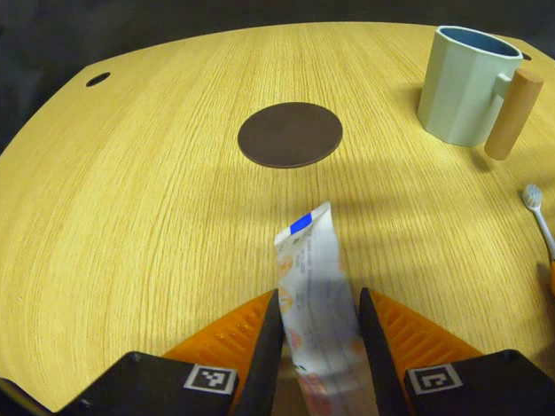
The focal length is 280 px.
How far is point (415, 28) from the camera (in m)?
0.461
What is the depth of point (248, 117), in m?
0.263
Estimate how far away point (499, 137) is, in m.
0.177
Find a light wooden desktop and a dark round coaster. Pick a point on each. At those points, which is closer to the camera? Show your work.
Light wooden desktop: pixel (107, 223), depth ≈ 18.1 cm
Dark round coaster: pixel (290, 134), depth ≈ 24.1 cm
Comparison: 18.1 < 24.1
Answer: light wooden desktop
